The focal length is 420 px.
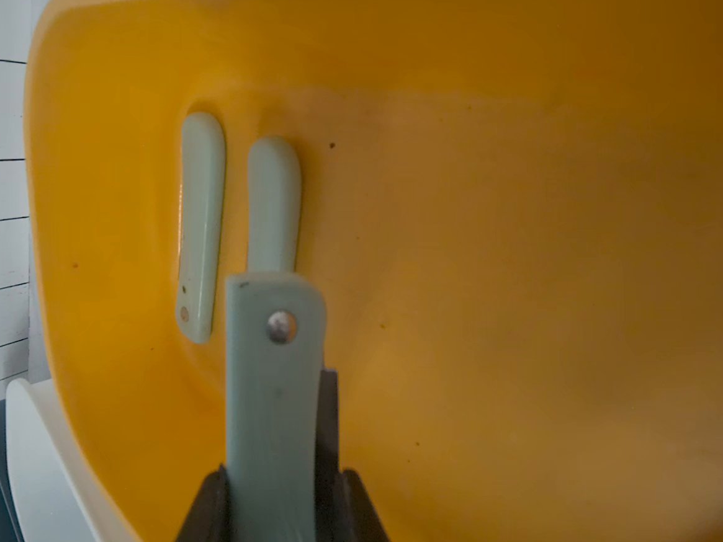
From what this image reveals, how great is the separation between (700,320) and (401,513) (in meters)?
0.096

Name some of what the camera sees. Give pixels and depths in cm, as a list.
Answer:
- yellow storage box [606,206]: 10.3 cm
- pale mint fruit knife [273,387]: 8.3 cm

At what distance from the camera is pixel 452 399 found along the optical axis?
12.9cm

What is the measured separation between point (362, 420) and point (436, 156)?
0.279 feet

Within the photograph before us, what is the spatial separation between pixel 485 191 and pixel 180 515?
0.462 feet

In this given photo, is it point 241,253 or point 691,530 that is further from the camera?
point 241,253

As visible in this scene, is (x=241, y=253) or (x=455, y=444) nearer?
(x=455, y=444)

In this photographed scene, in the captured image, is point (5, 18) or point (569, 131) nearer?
point (569, 131)

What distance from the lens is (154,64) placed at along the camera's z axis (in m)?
0.135

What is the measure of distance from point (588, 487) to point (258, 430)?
8.3 centimetres

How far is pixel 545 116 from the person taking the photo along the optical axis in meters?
0.104

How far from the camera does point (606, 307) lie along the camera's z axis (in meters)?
0.107

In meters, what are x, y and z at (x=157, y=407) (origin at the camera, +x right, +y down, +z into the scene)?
(-0.091, 0.057, 0.173)

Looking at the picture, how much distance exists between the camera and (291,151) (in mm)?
139

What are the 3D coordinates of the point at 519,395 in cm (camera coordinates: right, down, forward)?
(3.9, 3.0, 12.0)

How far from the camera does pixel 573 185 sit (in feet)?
0.345

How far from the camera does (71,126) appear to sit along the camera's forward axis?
131 mm

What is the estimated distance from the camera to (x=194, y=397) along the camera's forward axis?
0.182 metres
